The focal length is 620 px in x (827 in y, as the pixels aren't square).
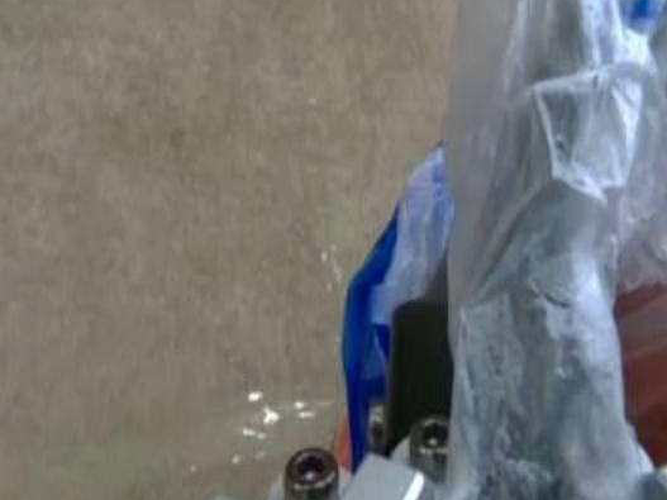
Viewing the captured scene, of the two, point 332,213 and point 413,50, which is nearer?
point 332,213

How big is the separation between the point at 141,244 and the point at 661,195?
447 millimetres

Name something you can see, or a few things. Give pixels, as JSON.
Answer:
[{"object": "crinkled clear liner", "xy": [628, 87]}]

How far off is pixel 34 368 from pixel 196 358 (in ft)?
0.35

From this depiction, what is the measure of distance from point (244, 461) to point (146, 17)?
32.5 cm

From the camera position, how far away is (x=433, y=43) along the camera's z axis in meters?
0.71

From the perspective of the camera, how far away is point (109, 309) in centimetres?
48.8

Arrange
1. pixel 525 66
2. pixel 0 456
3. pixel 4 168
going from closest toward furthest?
pixel 525 66 < pixel 0 456 < pixel 4 168

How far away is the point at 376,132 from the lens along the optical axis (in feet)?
2.07

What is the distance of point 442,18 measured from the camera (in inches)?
28.74

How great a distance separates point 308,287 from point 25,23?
28.7 centimetres

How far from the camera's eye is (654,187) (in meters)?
0.12

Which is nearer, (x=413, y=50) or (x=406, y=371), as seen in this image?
(x=406, y=371)

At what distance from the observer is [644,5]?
10.6cm

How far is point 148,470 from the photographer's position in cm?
44.9

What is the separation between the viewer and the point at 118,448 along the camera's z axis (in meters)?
0.45

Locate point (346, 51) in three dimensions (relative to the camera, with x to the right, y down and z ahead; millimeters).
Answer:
(16, -156, 663)

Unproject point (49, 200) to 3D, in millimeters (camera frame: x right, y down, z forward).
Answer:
(-213, -27, 509)
